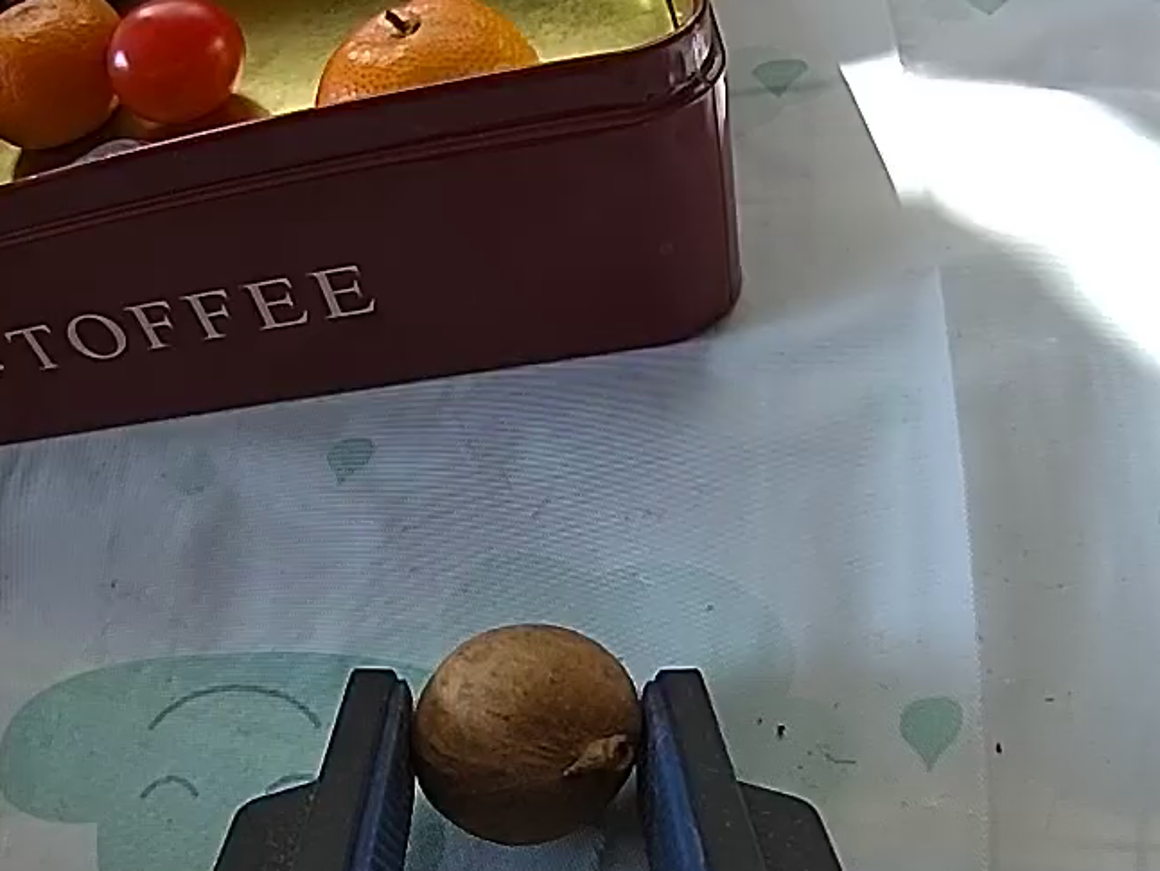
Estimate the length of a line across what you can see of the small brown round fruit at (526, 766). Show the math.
Real size: about 2.4 cm
Opposite edges: (526, 625), (526, 843)
Size in the image = 843 - 625 = 218 px
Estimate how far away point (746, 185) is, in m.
0.190
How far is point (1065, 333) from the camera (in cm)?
15.6
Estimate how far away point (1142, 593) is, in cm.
12.6
